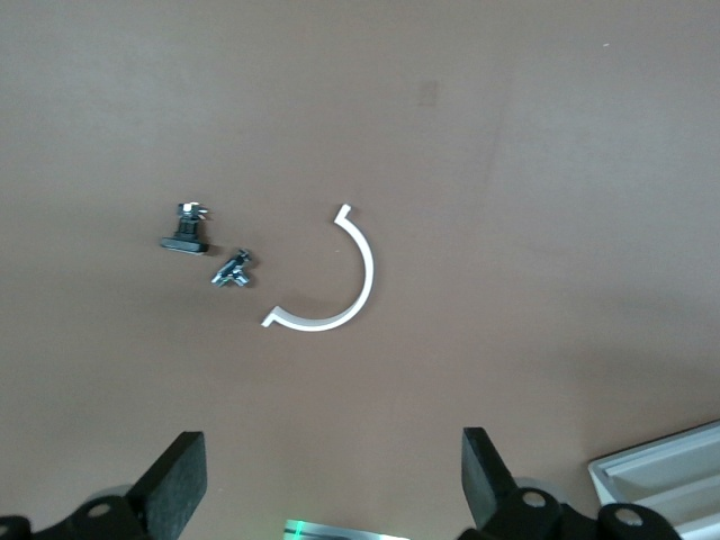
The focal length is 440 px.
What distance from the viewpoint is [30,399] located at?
0.637 m

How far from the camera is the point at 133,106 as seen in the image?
0.540 meters

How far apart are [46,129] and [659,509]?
2.948 feet

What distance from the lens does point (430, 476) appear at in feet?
2.112

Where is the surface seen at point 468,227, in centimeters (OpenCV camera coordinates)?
(13.5, -6.1, 56.1)

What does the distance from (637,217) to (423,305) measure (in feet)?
0.963

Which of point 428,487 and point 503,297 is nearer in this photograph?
point 503,297

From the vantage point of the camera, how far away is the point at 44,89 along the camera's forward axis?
539 millimetres

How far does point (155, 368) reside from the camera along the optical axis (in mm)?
619

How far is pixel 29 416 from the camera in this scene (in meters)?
0.643

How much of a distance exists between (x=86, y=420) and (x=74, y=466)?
0.084 metres

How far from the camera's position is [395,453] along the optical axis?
637mm

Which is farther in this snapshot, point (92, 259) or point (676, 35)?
point (92, 259)

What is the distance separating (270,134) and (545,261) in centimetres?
38.7

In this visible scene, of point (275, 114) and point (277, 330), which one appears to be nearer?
point (275, 114)

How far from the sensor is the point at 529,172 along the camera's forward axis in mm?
543

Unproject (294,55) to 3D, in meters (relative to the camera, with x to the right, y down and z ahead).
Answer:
(-0.083, -0.264, 0.521)
